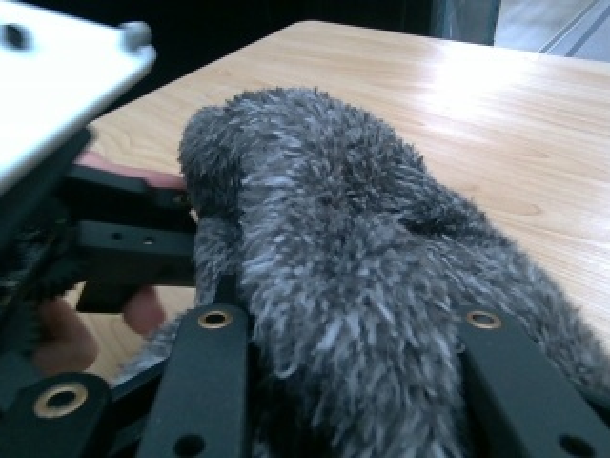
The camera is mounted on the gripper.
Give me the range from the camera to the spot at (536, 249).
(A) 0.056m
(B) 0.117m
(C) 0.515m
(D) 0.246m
D
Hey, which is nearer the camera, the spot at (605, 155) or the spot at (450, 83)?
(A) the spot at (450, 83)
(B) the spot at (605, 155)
B
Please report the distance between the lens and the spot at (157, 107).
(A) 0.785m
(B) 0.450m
B
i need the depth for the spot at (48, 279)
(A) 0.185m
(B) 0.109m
B
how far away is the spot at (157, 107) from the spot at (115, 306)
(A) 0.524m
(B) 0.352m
B
